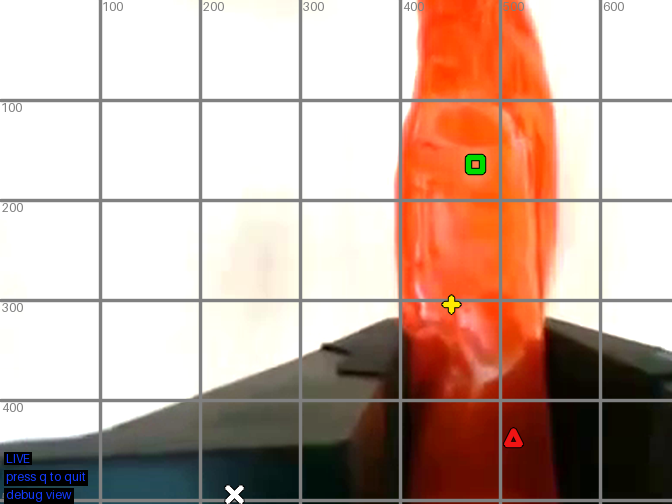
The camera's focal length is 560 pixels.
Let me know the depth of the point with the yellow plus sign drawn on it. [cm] 8.6
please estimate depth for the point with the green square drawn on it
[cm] 8.7
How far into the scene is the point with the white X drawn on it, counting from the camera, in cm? 4.0
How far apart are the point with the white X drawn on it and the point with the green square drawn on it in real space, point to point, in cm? 6.4
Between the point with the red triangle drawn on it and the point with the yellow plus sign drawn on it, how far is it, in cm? 2.2
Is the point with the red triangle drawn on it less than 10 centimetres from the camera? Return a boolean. True
